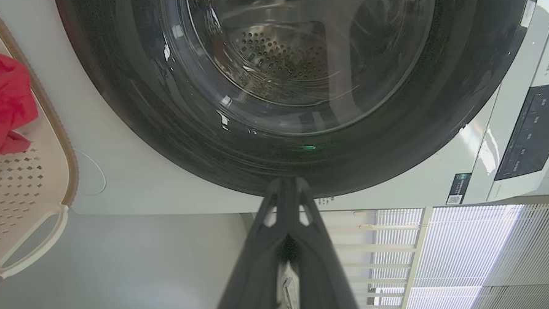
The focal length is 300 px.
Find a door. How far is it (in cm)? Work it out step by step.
Location: (96, 46)
Endpoints: (79, 59), (513, 59)
Apparent size = 513 - 79 = 434 px
Physical size ≈ 46.2 cm
Depth = focal length * physical size / apparent size = 300 * 46.2 / 434 = 31.9 cm
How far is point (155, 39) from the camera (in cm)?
34.1
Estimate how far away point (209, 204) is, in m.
0.485
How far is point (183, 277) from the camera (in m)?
0.966
